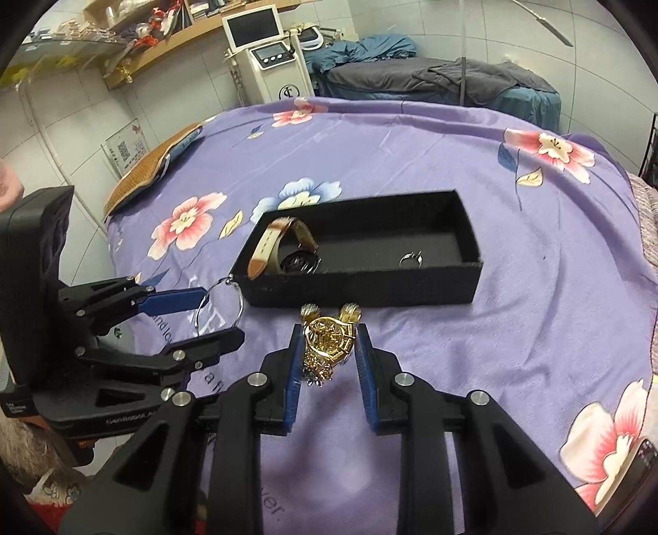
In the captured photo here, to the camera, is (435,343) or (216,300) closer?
(435,343)

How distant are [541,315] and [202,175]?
2.021 feet

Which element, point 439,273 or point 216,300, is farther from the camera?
point 216,300

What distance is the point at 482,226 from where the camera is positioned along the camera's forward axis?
0.214 meters

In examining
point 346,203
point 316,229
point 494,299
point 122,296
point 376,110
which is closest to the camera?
point 122,296

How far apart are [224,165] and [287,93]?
110.9 cm

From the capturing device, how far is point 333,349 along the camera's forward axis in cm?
12.2

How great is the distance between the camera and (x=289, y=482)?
0.114 metres

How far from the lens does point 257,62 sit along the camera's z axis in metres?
1.044

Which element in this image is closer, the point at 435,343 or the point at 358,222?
the point at 435,343

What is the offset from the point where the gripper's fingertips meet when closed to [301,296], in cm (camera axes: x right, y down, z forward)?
(-2.3, -1.2, 7.2)

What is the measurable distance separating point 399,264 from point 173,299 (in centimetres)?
18.9

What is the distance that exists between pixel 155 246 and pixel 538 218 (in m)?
0.530

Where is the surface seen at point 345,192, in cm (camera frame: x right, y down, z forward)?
(2.3, -9.6, 32.2)

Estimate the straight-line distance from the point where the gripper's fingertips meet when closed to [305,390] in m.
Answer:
0.062

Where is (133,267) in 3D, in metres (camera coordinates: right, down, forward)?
(-0.328, 0.001, 0.333)

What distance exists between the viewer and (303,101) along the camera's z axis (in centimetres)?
59.2

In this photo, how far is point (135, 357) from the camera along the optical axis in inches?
3.80

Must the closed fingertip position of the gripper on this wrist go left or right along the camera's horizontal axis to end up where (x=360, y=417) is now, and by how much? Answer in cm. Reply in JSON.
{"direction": "right", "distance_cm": 1.9}

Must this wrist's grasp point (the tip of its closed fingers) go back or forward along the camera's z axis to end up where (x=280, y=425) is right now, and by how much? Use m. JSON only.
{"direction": "back", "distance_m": 0.067}

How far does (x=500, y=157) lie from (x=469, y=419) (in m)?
0.362

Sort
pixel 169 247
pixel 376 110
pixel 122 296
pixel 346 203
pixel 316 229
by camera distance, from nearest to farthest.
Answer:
pixel 122 296, pixel 346 203, pixel 316 229, pixel 169 247, pixel 376 110

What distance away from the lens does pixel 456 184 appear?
27.0cm

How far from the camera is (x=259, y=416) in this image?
64 millimetres

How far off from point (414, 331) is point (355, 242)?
112 millimetres

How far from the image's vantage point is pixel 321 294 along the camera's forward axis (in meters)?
0.193

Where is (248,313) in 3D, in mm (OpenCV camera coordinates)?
(-74, 44, 224)
